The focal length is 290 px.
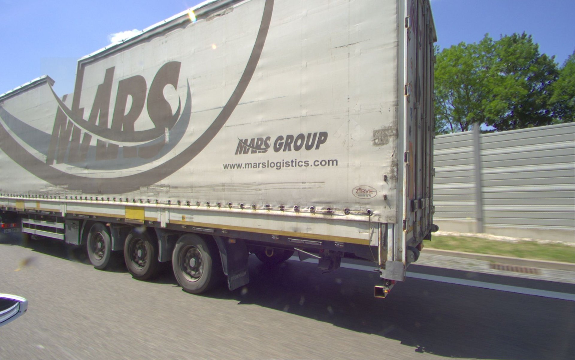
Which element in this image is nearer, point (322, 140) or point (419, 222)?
point (419, 222)

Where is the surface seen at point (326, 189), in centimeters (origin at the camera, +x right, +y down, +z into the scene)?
(41, 4, 312)

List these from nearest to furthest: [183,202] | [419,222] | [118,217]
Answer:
1. [419,222]
2. [183,202]
3. [118,217]

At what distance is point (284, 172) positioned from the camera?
338 cm

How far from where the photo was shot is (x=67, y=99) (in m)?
6.29

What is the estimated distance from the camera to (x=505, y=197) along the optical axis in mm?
7994

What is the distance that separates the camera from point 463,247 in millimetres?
6898

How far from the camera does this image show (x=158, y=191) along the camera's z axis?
4541 millimetres

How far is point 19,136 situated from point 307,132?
8415 millimetres

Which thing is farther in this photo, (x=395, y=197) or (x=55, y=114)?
(x=55, y=114)

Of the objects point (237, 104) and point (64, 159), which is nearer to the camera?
point (237, 104)

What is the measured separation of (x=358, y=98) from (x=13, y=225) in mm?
9975

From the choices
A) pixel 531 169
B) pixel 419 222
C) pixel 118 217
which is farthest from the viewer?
pixel 531 169

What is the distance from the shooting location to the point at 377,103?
9.32 feet

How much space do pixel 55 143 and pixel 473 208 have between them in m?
10.8

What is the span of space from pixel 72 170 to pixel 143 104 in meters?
2.61

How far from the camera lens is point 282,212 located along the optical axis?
11.1ft

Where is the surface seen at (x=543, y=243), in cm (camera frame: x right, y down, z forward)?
(629, 137, 723)

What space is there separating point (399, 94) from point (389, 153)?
53cm

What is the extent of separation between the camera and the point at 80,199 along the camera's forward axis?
5.85 metres

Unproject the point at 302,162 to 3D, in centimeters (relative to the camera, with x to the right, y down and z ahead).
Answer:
(16, -25, 324)

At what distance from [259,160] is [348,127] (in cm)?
115

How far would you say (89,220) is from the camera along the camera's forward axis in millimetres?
6006
